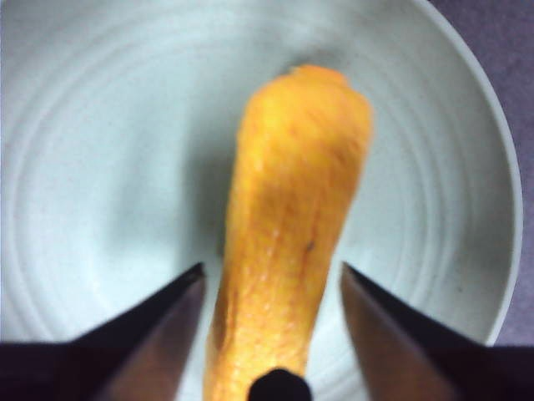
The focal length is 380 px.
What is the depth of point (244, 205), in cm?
11.5
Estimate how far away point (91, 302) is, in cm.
14.5
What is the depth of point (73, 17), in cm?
11.4
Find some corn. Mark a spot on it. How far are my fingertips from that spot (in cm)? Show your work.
Where the fingertips would meet: pixel (273, 272), depth ~ 13.4 cm
Corn: pixel (292, 235), depth ~ 11.0 cm
Forward = object depth - fingertip depth = 11.0 - 13.4 = -2.4 cm
Right of the fingertips ~ 0.6 cm
Down from the fingertips ~ -1.5 cm
Straight-line distance = sqrt(forward**2 + right**2 + down**2) = sqrt((-2.4)**2 + 0.6**2 + (-1.5)**2) = 2.9 cm
